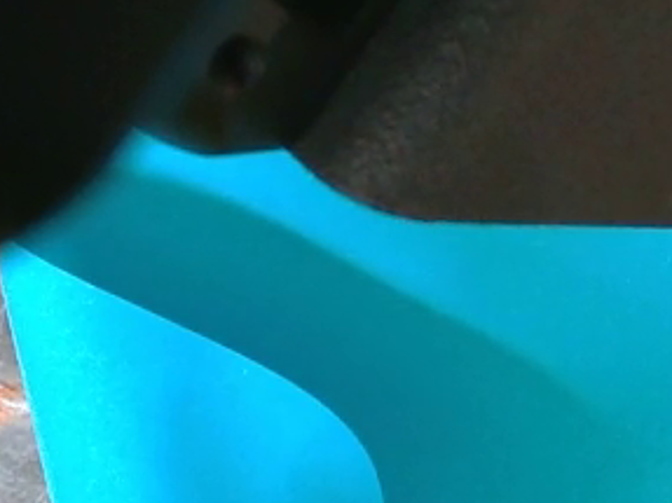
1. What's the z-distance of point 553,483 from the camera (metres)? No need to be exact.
Close to 0.11 m.
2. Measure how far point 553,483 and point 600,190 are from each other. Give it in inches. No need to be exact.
About 2 in, straight-line.
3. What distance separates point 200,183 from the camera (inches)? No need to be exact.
Roughly 5 in.
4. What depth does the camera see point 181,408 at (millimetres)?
About 116 mm from the camera.
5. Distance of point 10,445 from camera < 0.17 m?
yes
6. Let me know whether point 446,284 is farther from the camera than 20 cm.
no
